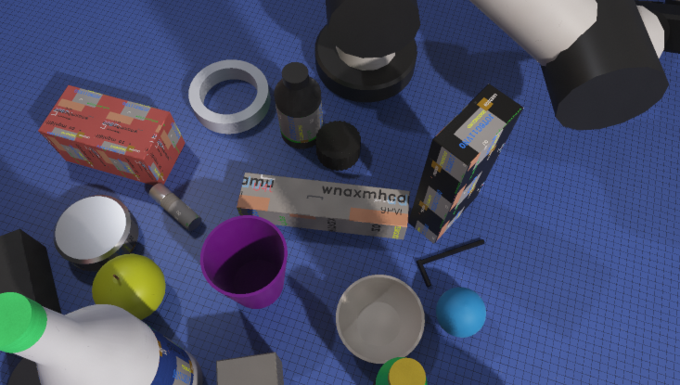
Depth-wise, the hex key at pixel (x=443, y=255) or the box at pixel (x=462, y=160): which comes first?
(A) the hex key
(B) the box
(B)
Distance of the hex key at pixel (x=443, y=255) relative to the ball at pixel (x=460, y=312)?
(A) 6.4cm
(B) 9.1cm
(B)
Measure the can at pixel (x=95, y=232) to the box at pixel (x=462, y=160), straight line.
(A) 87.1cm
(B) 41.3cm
(B)
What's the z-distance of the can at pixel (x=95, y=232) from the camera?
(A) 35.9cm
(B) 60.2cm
(B)
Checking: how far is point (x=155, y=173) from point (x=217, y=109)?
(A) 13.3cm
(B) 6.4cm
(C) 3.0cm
(A)
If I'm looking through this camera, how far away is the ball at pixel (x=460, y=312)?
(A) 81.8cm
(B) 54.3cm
(B)
